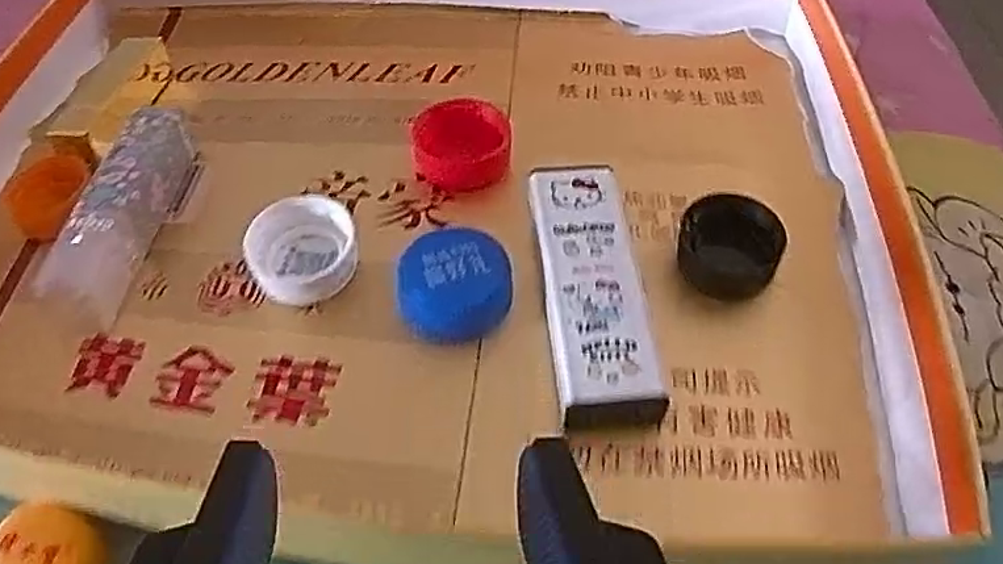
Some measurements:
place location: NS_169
[request] I'd like to know the width of the item seen at (594, 314). Give it in m. Reply in plain English.
[reply] Somewhere near 0.026 m.
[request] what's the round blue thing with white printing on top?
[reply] It looks like a plastic bottle cap.
[request] Estimate the true distance between the tray seen at (924, 333) and the item seen at (594, 314). Give it in m. Reply in plain English.
[reply] I'd say 0.083 m.
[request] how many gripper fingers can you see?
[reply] Two gripper fingers are visible.
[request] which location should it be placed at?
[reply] NS_169
[request] Can you tell how far the item seen at (594, 314) is from the camera, in m? Reply in plain English.
[reply] I'd estimate 0.193 m.
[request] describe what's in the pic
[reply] A gripper is above a shallow box lined with printed gold cardboard, holding several coloured bottle caps, a white Hello Kitty block and a clear patterned item.
